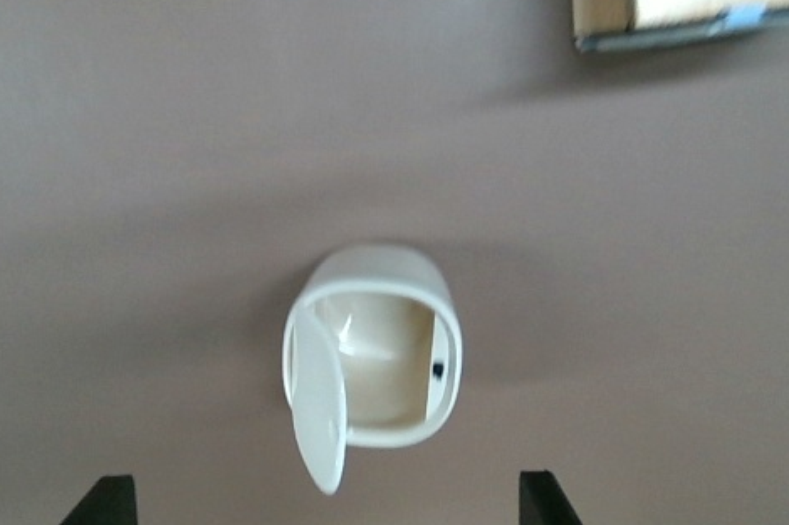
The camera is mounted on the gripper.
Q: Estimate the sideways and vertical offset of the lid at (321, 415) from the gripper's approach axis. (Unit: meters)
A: 0.030 to the left; 0.107 down
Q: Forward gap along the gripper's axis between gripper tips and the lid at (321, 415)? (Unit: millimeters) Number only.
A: 295
